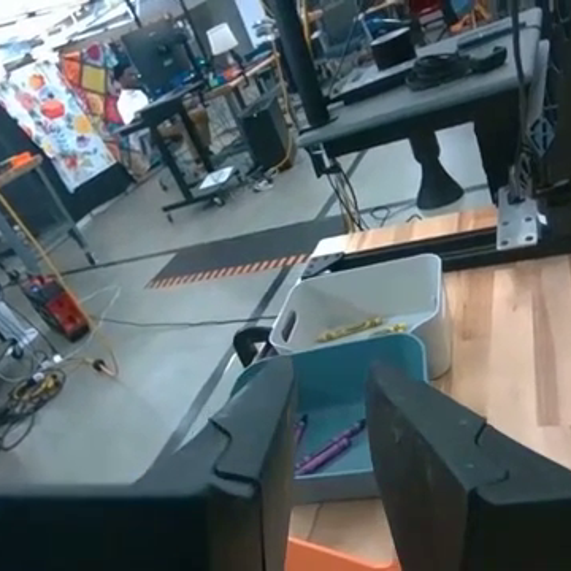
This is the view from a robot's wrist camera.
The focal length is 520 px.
Q1. If I rotate the picture 270 degrees clockwise, is the gripper above or below the purple crayon located at x=352, y=430?
A1. below

Q2. To line up the gripper with the purple crayon located at x=352, y=430, which way, right or left, should the purple crayon located at x=352, y=430 be moved in the camera's view?
A2. left

